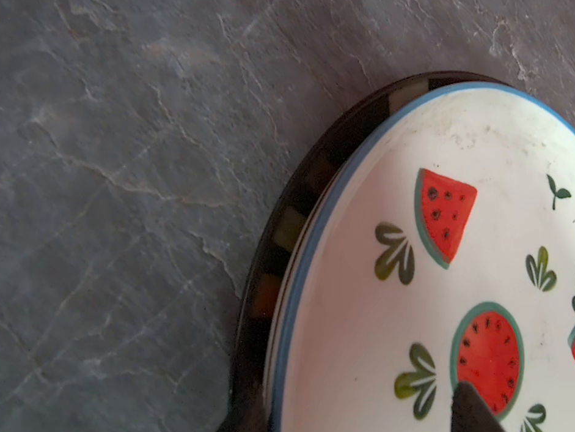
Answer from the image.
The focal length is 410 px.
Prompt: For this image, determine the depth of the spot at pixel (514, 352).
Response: approx. 0.156 m

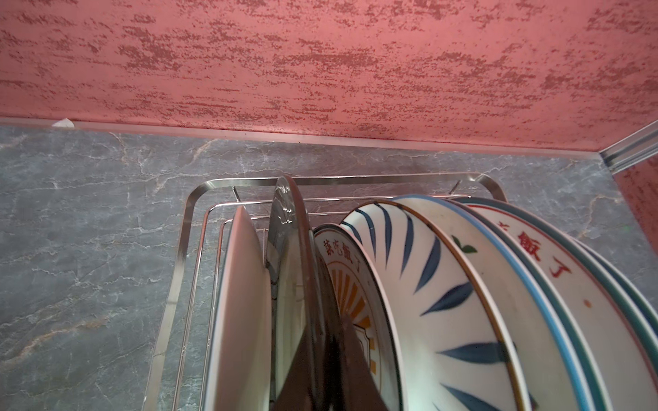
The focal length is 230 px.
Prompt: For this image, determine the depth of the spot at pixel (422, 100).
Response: approx. 0.337 m

